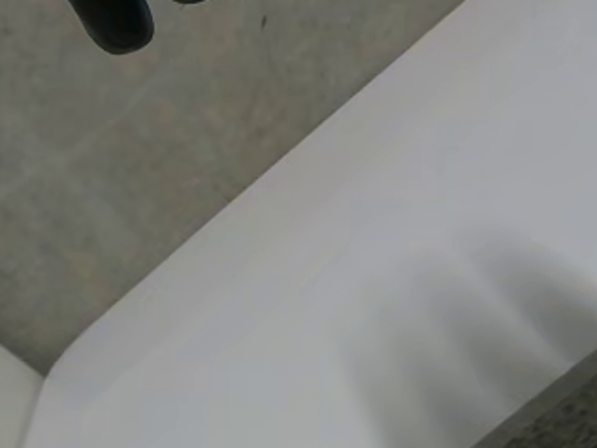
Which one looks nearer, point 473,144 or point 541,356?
point 541,356

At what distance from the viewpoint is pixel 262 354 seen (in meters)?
0.406

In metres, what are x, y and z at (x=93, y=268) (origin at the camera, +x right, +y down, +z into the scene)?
(-0.177, 0.039, 0.683)

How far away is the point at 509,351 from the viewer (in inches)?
10.40

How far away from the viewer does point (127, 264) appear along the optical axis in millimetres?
687

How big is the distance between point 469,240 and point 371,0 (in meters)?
0.362

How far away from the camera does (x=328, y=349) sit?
1.184 feet

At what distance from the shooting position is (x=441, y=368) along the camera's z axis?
28.5 centimetres

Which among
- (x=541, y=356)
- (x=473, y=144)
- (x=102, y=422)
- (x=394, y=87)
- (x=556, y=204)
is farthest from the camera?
(x=394, y=87)

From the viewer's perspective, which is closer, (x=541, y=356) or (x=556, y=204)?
(x=541, y=356)

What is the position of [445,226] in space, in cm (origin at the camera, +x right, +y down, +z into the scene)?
(7.4, 0.1, 36.6)

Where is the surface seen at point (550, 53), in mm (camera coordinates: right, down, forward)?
(152, -104, 430)

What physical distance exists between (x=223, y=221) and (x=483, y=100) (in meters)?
0.281

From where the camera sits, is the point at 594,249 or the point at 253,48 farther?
the point at 253,48

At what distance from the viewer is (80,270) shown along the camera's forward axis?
68.2cm

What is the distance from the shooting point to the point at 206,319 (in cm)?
50.7

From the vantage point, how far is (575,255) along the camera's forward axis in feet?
0.910

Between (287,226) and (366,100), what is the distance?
0.522 feet

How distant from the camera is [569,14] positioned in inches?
17.85

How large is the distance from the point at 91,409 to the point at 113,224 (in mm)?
188

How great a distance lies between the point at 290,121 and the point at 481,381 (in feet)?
1.425

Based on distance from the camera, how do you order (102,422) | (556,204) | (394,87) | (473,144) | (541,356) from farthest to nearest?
(394,87)
(102,422)
(473,144)
(556,204)
(541,356)

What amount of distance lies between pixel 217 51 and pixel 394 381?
0.409 meters
